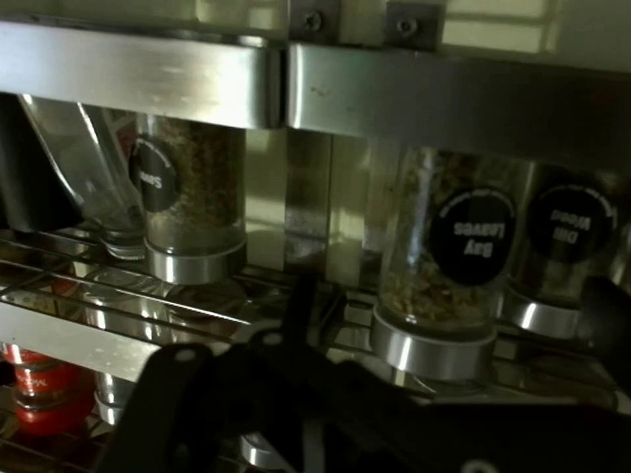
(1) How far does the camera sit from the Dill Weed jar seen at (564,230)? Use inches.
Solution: 6.5 in
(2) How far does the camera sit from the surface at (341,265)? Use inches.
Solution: 10.3 in
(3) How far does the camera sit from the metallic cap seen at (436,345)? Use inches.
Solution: 5.9 in
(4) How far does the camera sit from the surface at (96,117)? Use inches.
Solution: 8.3 in
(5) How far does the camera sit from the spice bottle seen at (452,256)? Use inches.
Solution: 5.7 in
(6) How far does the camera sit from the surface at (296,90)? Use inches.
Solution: 5.8 in
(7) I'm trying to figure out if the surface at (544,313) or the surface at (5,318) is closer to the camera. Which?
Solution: the surface at (544,313)
